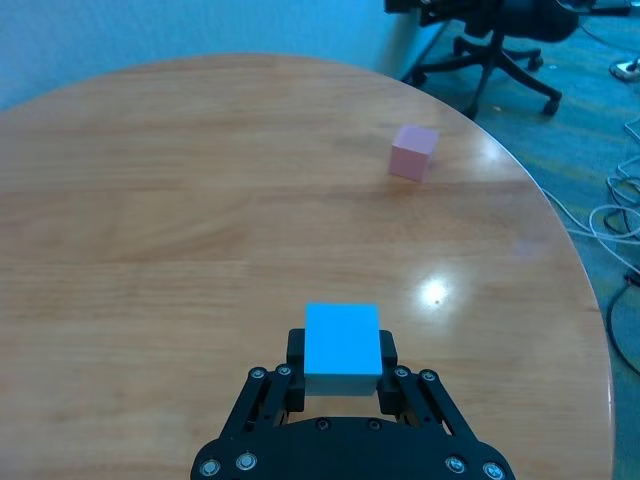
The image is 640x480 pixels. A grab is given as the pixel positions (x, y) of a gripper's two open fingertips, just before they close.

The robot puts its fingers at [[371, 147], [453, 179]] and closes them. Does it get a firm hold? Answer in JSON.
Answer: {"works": true}

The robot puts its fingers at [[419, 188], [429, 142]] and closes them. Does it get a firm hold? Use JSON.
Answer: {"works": true}

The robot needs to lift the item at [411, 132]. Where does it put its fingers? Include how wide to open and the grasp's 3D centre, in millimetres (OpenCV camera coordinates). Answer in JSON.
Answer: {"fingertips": [[382, 152], [442, 169]], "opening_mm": 53, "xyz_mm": [82, -71, 333]}

